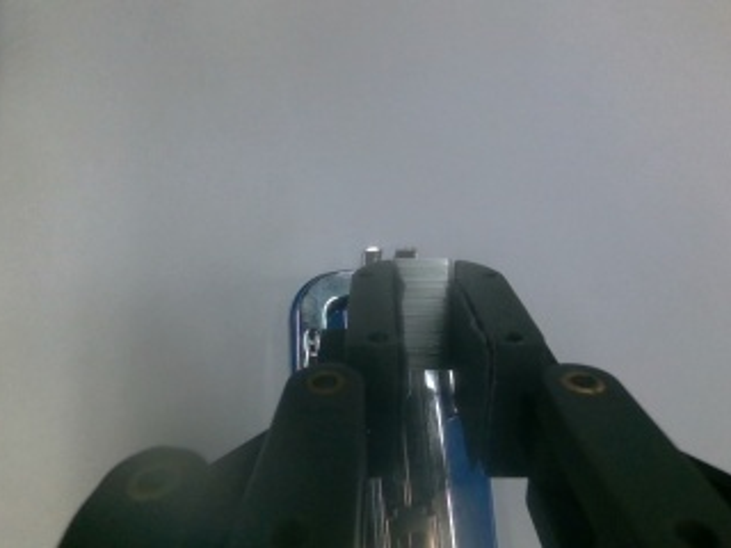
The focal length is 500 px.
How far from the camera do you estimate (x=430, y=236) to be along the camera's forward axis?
0.594ft

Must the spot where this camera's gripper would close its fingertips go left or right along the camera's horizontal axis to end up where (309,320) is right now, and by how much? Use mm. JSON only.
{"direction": "left", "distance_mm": 28}

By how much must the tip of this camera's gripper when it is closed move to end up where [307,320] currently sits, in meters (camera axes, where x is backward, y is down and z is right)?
(-0.035, 0.005, -0.029)

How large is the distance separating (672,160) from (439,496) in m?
0.179

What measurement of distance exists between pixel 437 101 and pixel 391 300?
0.144 metres

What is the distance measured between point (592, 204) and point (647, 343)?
0.185 feet

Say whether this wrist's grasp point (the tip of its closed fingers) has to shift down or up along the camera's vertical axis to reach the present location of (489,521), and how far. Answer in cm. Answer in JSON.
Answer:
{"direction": "down", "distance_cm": 5.9}

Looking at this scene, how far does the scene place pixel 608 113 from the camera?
0.682ft

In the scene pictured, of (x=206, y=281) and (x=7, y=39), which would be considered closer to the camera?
(x=206, y=281)

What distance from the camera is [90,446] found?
0.148 m

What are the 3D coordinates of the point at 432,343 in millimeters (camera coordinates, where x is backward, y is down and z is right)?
(-93, 13, 13)

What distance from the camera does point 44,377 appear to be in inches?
6.10

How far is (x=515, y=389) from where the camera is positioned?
74mm

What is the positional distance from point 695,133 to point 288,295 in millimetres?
183

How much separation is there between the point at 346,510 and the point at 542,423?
3.3 cm

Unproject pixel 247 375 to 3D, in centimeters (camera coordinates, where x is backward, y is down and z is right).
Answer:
(-15.9, 3.2, -3.7)

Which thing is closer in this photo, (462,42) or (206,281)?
(206,281)

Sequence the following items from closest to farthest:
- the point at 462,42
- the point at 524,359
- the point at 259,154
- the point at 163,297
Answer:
the point at 524,359
the point at 163,297
the point at 259,154
the point at 462,42

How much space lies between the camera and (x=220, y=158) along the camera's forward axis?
0.188m

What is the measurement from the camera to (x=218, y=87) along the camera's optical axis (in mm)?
201

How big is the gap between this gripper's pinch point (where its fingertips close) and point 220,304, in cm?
8.1

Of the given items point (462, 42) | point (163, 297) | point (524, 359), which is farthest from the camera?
point (462, 42)

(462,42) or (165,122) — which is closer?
(165,122)

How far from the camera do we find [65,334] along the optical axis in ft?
0.526

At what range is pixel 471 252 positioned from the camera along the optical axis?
0.589 ft

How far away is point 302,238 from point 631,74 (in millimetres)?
166

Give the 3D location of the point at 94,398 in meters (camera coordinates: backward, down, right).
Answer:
(-0.153, 0.038, -0.083)
